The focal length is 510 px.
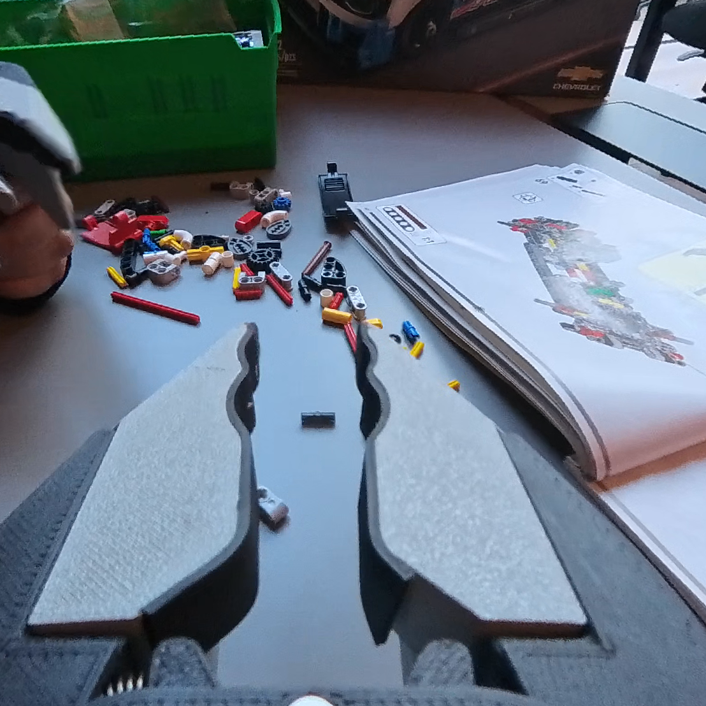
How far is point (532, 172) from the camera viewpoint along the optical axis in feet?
1.435

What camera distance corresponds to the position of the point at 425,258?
0.318m

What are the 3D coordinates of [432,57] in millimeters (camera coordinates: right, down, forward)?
(81, -321, 588)

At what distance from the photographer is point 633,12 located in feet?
1.755

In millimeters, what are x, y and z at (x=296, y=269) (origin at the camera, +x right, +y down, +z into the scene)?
(-39, -53, 335)

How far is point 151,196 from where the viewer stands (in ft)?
1.334

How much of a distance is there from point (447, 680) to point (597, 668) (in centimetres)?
1.8

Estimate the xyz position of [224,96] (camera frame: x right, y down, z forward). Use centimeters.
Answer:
(-10.2, -19.6, 39.8)

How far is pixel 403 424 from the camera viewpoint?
0.097 m

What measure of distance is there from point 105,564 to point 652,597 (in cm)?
7.3

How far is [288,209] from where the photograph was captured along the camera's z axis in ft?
1.286

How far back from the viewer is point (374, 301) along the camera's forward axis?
1.018ft

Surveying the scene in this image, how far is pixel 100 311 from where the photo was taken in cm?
29.7

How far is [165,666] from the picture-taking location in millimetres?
54
